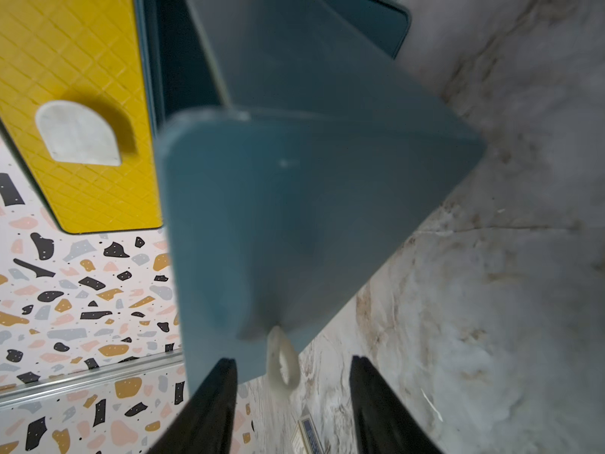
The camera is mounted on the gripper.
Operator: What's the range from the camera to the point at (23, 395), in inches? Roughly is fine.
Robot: About 24 inches
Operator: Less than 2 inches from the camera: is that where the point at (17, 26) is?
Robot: No
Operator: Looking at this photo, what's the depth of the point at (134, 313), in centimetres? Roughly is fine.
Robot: About 61 centimetres
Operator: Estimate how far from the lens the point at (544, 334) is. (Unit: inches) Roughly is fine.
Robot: About 4 inches
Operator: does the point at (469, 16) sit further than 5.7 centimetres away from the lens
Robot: Yes
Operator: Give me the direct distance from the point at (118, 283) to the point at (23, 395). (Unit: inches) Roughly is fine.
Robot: About 16 inches
